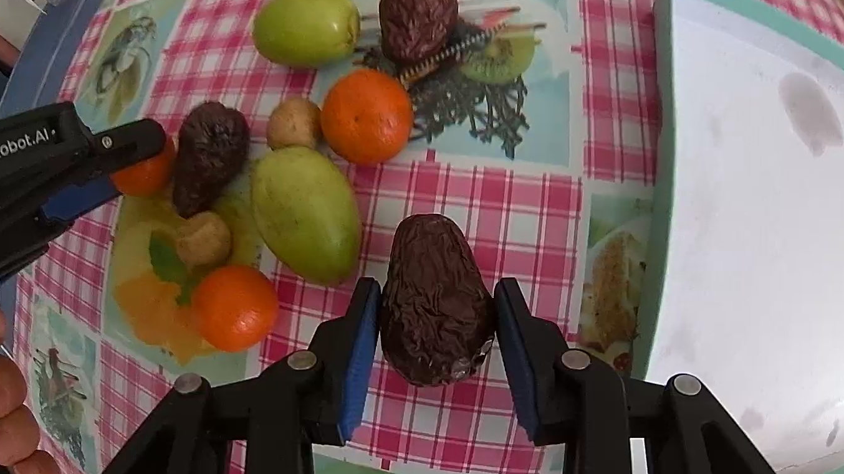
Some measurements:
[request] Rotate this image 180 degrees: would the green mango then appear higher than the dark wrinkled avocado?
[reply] no
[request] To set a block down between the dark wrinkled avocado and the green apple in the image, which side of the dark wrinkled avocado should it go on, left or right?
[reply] left
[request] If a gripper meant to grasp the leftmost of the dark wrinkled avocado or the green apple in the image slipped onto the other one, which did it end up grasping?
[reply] the dark wrinkled avocado
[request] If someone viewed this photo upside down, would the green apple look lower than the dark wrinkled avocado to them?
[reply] yes
